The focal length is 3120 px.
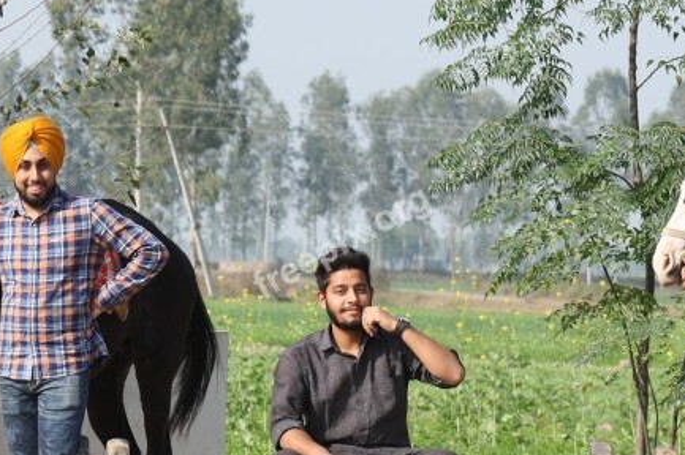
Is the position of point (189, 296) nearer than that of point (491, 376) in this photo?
Yes

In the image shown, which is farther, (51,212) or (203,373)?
(203,373)

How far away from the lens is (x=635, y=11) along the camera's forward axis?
18.2 m

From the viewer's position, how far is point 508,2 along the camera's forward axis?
18.2 metres

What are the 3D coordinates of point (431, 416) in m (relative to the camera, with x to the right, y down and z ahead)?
(0.91, 1.95, 32.06)

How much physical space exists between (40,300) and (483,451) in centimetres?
1511

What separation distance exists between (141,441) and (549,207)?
2.77 m

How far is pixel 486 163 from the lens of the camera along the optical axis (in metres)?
18.2

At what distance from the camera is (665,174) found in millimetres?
17203

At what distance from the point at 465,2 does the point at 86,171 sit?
2441mm

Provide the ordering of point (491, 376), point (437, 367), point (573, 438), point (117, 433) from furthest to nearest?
point (491, 376) → point (573, 438) → point (117, 433) → point (437, 367)

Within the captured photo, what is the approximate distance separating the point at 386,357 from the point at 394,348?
0.22 ft

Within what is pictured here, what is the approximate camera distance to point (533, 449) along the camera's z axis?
28.4 metres

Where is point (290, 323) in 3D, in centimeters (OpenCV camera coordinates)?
(-99, 182, 5925)

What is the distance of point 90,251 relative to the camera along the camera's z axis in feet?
45.0

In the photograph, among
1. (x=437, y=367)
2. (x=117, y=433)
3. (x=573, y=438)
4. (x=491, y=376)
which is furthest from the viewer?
(x=491, y=376)

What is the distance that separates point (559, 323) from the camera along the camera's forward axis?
18.2 meters

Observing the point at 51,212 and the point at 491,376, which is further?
the point at 491,376

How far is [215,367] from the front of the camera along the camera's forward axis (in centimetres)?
1780

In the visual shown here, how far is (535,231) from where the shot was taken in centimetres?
1748

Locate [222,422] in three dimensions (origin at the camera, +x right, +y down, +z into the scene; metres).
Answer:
(-0.71, 1.15, 18.29)

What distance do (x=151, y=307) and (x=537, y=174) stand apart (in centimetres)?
323

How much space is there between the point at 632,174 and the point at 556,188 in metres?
0.56
